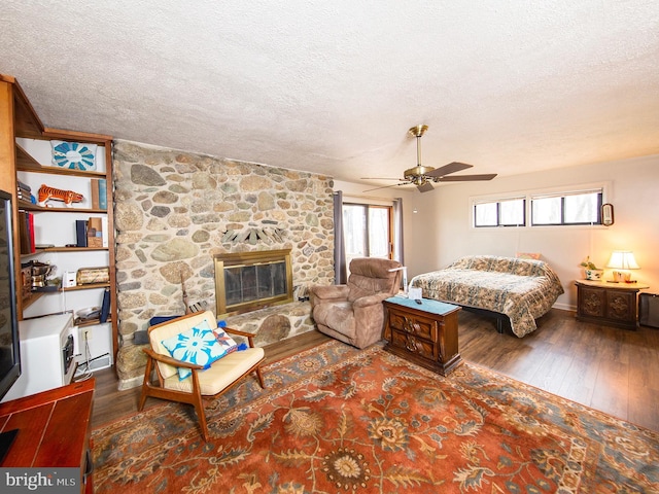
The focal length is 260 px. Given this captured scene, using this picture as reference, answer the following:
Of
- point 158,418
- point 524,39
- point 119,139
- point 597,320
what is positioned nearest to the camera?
point 524,39

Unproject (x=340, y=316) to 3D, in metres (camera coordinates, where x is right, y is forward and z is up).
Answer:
(0.14, 3.39, -0.89)

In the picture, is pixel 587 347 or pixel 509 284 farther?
pixel 509 284

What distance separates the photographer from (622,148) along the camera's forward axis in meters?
3.42

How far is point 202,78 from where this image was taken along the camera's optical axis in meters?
1.69

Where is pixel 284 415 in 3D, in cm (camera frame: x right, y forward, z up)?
(-35, 208, -132)

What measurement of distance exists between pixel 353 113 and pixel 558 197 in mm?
4562

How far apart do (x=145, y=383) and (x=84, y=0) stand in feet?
7.93

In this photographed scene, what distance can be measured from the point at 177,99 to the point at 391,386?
9.68 ft

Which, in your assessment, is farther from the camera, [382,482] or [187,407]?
[187,407]

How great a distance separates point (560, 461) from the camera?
1.63 meters

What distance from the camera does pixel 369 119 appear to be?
2.35 metres

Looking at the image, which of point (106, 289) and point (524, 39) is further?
point (106, 289)

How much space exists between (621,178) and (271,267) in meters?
5.47

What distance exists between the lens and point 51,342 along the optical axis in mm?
1692

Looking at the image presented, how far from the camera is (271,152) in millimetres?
3250

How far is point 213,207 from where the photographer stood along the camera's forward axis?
333cm

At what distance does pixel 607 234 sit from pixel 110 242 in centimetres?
678

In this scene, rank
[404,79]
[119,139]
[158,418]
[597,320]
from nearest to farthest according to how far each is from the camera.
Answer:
1. [404,79]
2. [158,418]
3. [119,139]
4. [597,320]

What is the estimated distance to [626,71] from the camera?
5.62 feet

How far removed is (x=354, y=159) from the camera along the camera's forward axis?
3551 millimetres

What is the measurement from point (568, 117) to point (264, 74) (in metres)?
2.72

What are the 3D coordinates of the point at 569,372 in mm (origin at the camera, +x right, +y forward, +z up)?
(2391, 2633, -1244)
